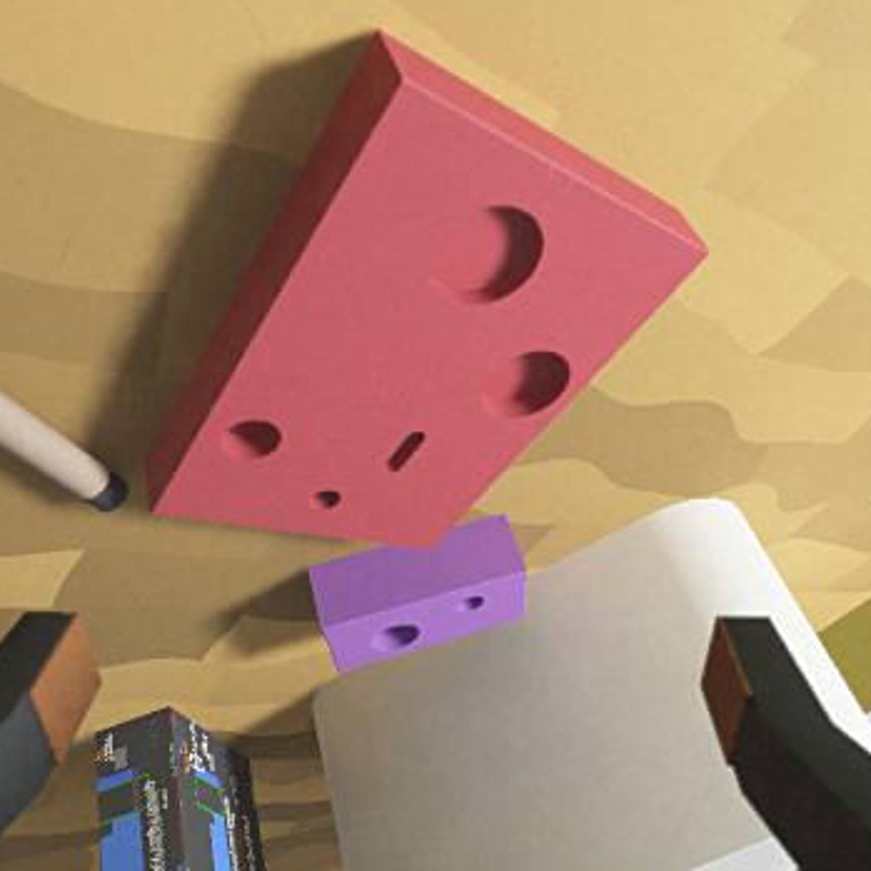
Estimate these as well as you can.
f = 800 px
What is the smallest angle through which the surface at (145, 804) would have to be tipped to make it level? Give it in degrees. Approx. 90 degrees
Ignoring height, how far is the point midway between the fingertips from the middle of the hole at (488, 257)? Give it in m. Approx. 0.044m
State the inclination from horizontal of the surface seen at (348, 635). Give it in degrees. Approx. 2 degrees
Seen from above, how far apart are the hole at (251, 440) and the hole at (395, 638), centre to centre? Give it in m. Approx. 0.124m
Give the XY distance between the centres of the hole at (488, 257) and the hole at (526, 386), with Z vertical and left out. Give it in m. Approx. 0.049m
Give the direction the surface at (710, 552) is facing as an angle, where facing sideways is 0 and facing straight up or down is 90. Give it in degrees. Approx. 0 degrees
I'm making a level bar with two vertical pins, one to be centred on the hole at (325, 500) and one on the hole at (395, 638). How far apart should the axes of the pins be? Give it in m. Approx. 0.088m
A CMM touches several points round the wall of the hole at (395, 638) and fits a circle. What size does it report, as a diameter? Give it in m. Approx. 0.020m
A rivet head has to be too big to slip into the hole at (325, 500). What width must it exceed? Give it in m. Approx. 0.010m
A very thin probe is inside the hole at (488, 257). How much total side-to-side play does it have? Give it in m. Approx. 0.027m
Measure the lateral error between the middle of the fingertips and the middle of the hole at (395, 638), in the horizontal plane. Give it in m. Approx. 0.159m
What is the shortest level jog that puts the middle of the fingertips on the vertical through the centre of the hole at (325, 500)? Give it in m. Approx. 0.072m
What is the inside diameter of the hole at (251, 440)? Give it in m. Approx. 0.015m
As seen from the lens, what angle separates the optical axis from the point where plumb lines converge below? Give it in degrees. Approx. 52 degrees
